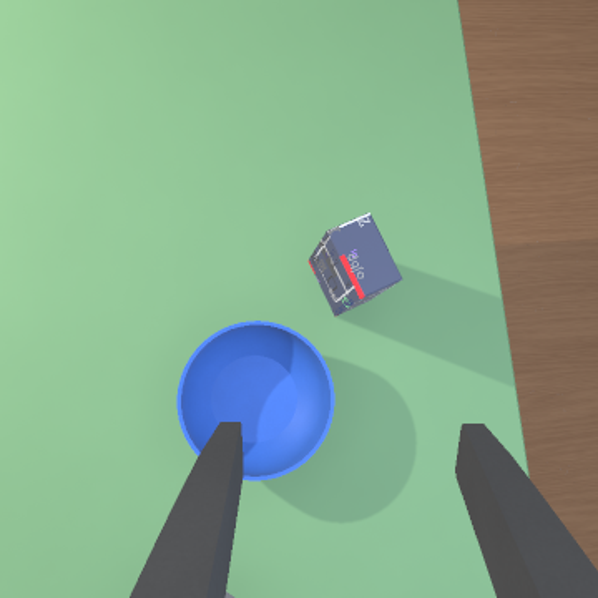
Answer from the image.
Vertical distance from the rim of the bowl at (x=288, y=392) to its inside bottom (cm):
2.9 centimetres
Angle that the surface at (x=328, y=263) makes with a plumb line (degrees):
0 degrees
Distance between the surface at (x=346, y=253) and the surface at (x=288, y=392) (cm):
10.4 centimetres
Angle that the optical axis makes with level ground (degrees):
78 degrees
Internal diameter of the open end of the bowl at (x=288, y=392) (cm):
8.7 centimetres
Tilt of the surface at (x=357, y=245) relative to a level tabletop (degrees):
0 degrees
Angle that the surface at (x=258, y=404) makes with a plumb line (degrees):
90 degrees
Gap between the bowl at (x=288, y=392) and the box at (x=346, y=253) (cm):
3.0 centimetres
